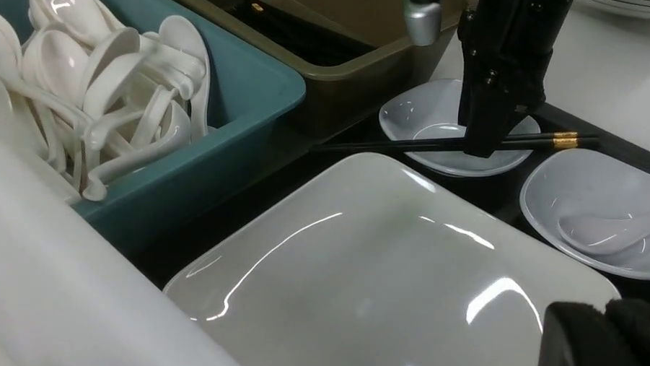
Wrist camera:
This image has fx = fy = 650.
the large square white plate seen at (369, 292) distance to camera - 0.449 m
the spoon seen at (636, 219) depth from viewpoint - 0.508 m
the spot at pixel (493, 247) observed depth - 0.482 m
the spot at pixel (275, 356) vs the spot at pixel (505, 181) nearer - the spot at pixel (275, 356)
